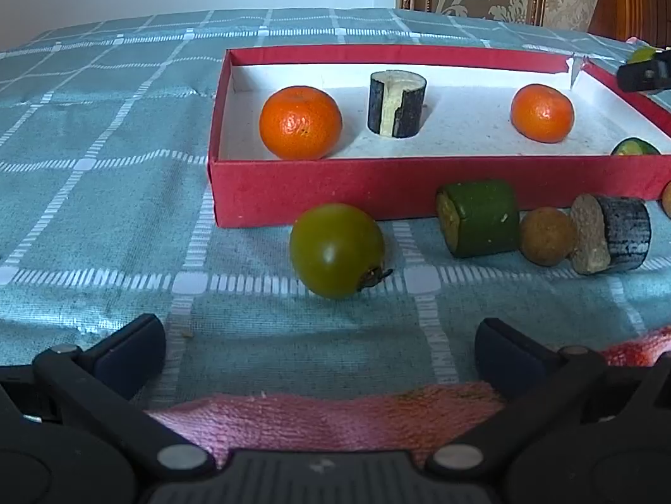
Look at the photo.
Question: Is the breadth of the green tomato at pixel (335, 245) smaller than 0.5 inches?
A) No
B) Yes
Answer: A

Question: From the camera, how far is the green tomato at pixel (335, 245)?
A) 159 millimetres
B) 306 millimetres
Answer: A

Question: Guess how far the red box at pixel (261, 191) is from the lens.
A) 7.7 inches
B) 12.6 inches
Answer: A

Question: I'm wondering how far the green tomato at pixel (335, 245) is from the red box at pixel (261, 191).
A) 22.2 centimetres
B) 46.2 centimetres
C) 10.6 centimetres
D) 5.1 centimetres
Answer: D

